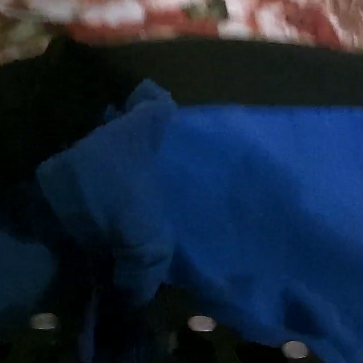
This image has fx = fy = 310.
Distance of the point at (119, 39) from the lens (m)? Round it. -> 0.21 metres
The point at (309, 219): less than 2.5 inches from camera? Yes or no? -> No
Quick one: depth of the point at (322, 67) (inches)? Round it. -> 8 inches
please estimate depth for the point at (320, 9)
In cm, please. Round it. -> 27 centimetres
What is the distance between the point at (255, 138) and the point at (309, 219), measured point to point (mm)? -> 53 millimetres
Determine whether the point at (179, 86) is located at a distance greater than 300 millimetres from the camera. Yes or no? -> No
